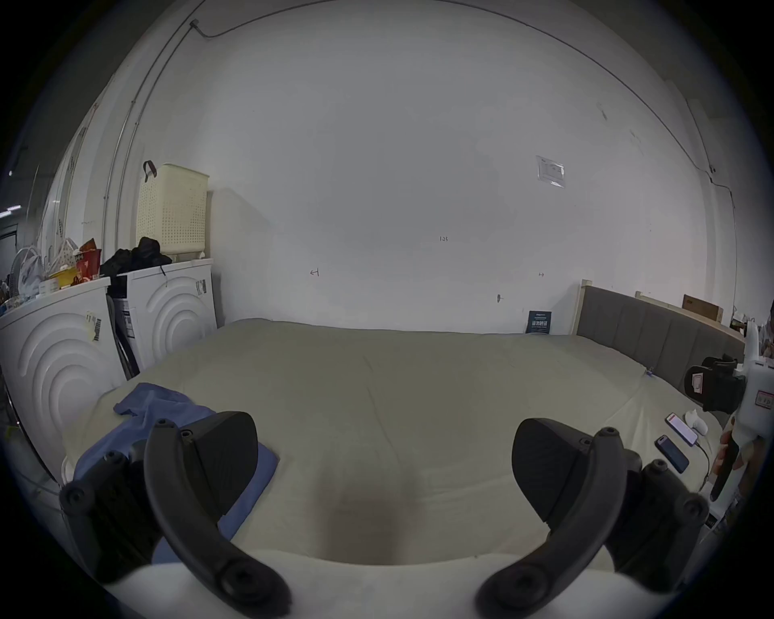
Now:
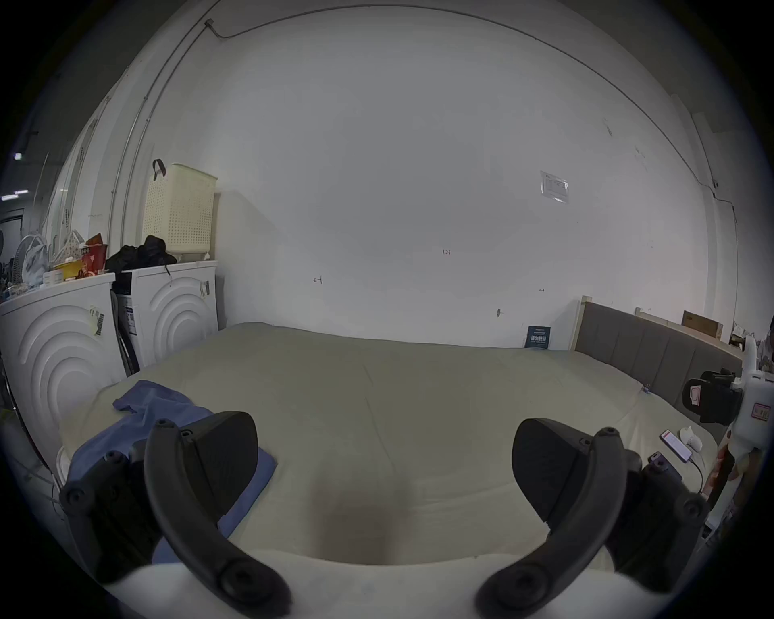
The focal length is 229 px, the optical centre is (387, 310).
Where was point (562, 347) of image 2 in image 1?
[564, 332]
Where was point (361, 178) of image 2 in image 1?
[354, 168]
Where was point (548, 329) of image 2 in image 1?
[549, 314]
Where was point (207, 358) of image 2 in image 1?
[206, 356]
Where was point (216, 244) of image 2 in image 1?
[211, 241]
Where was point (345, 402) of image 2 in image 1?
[346, 393]
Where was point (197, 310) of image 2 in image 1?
[195, 309]
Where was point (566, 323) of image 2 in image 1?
[567, 307]
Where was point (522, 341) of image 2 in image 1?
[523, 326]
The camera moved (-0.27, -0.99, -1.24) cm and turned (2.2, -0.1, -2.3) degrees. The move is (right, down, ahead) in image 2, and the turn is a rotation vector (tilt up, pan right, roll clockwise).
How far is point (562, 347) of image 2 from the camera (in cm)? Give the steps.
In image 1: (564, 332)
Lens distortion: too large to triangulate
Estimated depth ≈ 119.7 cm
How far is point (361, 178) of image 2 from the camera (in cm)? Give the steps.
In image 1: (354, 168)
Lens distortion: too large to triangulate
Estimated depth ≈ 103.8 cm
